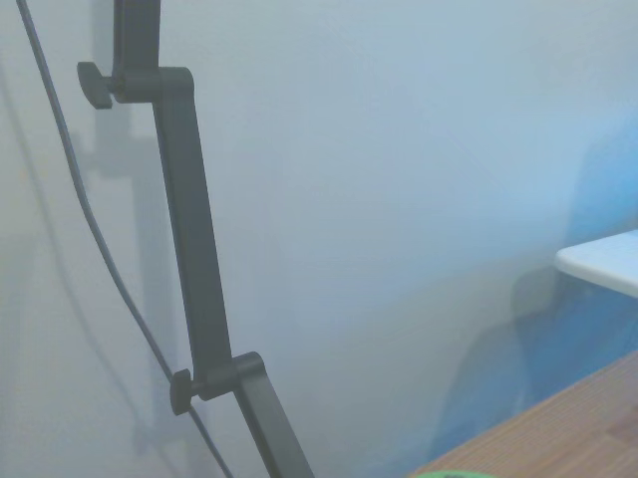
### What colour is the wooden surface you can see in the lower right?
Brown

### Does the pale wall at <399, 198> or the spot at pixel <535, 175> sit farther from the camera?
The spot at pixel <535, 175>

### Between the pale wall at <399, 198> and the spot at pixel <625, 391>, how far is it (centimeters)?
Approx. 33.0 cm

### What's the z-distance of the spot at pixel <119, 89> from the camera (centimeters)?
Approx. 42.1 cm

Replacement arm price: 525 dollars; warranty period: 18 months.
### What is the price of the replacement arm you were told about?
The replacement arm costs 525 dollars.

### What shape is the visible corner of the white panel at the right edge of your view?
The visible corner of the white panel is rounded.

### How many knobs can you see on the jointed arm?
Two

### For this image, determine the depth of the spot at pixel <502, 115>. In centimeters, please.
Approx. 84.2 cm

